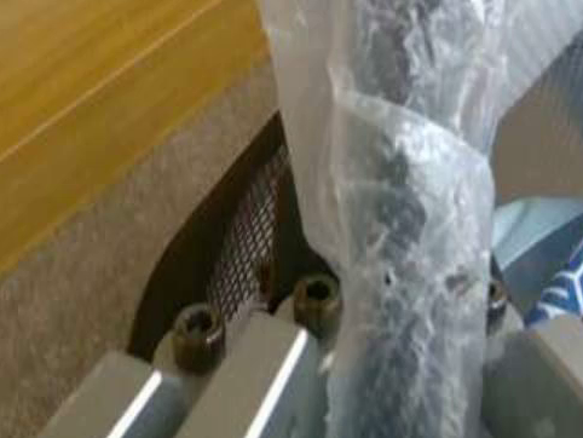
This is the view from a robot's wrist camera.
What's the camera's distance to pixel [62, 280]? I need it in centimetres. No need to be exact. 41 cm
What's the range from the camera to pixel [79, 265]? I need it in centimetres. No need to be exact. 41 cm
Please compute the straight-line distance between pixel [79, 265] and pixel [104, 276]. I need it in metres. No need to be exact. 0.02 m
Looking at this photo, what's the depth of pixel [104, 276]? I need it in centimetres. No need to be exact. 41 cm
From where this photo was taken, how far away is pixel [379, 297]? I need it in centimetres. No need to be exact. 10 cm
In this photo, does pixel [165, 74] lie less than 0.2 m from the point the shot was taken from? No
